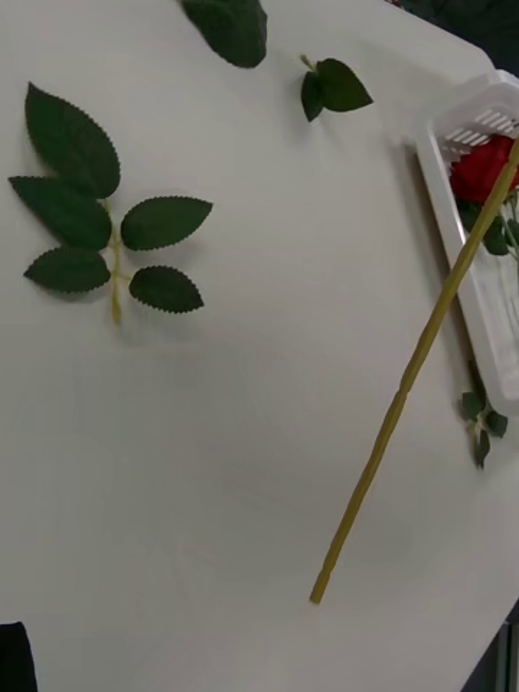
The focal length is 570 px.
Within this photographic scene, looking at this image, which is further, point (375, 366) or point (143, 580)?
point (375, 366)

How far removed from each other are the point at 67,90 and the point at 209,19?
6.23 inches

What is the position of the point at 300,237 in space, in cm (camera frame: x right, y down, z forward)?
(3.5, -9.3, 48.4)

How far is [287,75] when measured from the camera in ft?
1.720

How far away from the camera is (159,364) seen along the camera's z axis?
355 mm

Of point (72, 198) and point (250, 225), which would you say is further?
point (250, 225)

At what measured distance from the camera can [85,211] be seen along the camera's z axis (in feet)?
1.099

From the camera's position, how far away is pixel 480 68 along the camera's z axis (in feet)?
2.996

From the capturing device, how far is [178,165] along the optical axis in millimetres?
405

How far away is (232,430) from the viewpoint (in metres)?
0.384

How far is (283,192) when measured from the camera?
480 millimetres

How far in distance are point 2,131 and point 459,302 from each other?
51.1 centimetres

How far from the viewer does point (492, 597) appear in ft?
1.879

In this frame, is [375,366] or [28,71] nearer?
[28,71]

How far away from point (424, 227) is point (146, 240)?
40.3cm

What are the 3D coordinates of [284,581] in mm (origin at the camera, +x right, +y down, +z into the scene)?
(17, 163, 385)

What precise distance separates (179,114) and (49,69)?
96 mm
